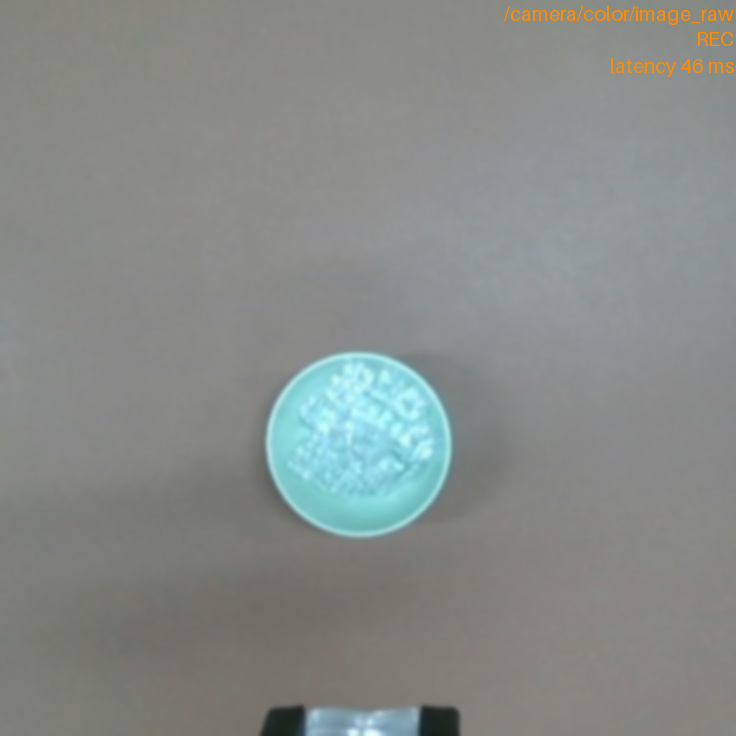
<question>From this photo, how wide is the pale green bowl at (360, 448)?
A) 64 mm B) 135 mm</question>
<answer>B</answer>
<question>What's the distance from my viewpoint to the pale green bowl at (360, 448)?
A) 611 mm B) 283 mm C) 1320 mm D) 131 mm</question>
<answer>A</answer>
